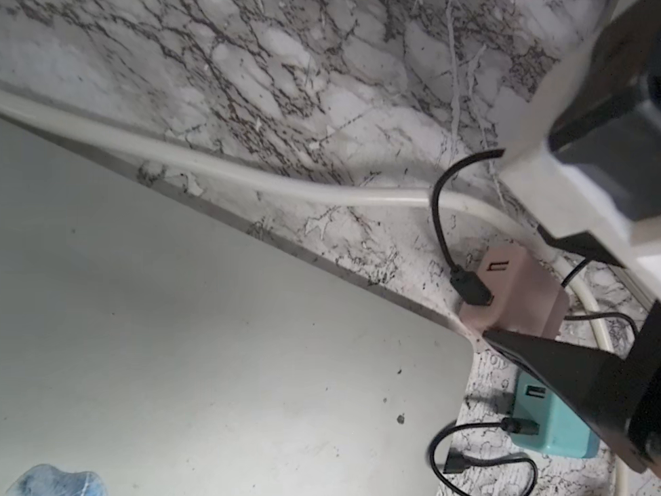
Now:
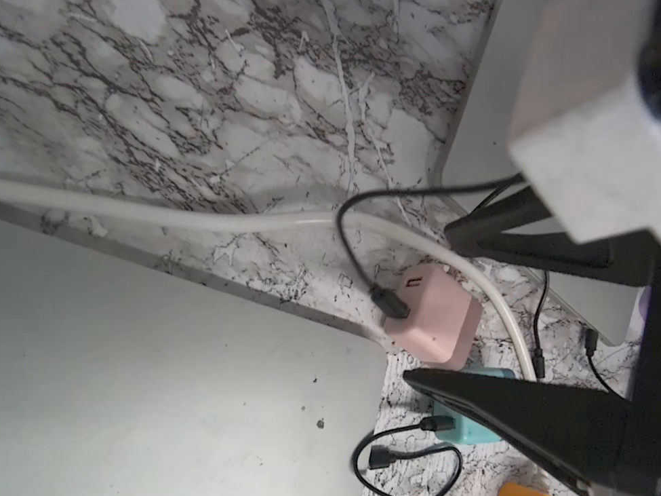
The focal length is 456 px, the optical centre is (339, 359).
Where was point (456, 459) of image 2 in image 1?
[531, 472]
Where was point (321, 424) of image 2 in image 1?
[401, 419]
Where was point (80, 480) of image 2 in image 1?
[156, 451]
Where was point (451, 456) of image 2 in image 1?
[525, 469]
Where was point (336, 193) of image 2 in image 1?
[435, 173]
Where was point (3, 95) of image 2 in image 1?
[112, 35]
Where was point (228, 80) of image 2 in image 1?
[337, 39]
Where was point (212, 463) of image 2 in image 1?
[288, 449]
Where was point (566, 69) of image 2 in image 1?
moved
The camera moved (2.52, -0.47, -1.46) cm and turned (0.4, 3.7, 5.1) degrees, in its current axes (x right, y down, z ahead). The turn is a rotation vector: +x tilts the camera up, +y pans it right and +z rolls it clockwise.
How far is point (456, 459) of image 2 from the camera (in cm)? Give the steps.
Same point in image 1: (531, 472)
Lens distortion: small, but non-square pixels can throw off triangulation
Depth ≈ 28.3 cm
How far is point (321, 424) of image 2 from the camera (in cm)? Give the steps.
Same point in image 1: (401, 419)
Lens distortion: small
Without the rotation = (401, 419) rotated by (-0.4, -3.7, -5.1) degrees = (376, 417)
Parallax in x = 376 − 321 = 55 px
Pixels from centre = 376 − 339 = 37 px
Depth = (focal length × move right − pixels from centre × move ahead) / parallax = (456 × 2.52 − 37 × (-1.46)) / 55 = (1149.12 − (-54.02)) / 55 = 1203.14 / 55 = 21.9 cm
